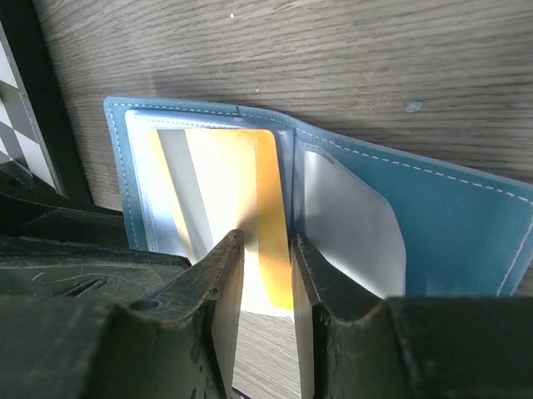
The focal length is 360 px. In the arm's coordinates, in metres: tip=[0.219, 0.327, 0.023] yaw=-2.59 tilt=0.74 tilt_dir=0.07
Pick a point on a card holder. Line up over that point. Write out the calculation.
Card holder: pixel (452, 216)
Where the gripper would land: (266, 241)
Gap right in the image ≈ 0.063 m
Gap up in the image ≈ 0.035 m
Image right, in the arm's axes = (cos(yaw), sin(yaw)) = (cos(-2.59), sin(-2.59)) = (-0.852, -0.524)
Image up, in the arm's axes = (-sin(yaw), cos(yaw)) = (0.524, -0.852)
Move = gap right × image right + gap up × image up = 0.063 × (-0.852, -0.524) + 0.035 × (0.524, -0.852) = (-0.035, -0.063) m
Goal = tip + move = (0.219, 0.327) + (-0.035, -0.063) = (0.184, 0.264) m
Distance to move = √((-0.035)² + (-0.063)²) = 0.072 m
Lined up to begin with (within 0.02 m)? 0.072 ≥ 0.02, so no
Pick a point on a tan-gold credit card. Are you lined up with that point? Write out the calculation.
Tan-gold credit card: pixel (240, 182)
Where the gripper would land: (266, 241)
Gap right in the image ≈ -0.010 m
Gap up in the image ≈ 0.026 m
Image right, in the arm's axes = (cos(yaw), sin(yaw)) = (cos(-2.59), sin(-2.59)) = (-0.852, -0.524)
Image up, in the arm's axes = (-sin(yaw), cos(yaw)) = (0.524, -0.852)
Move = gap right × image right + gap up × image up = -0.010 × (-0.852, -0.524) + 0.026 × (0.524, -0.852) = (0.022, -0.017) m
Goal = tip + move = (0.219, 0.327) + (0.022, -0.017) = (0.241, 0.310) m
Distance to move = √(0.022² + (-0.017)²) = 0.028 m
Lined up (within 0.02 m)? 0.028 ≥ 0.02, so no
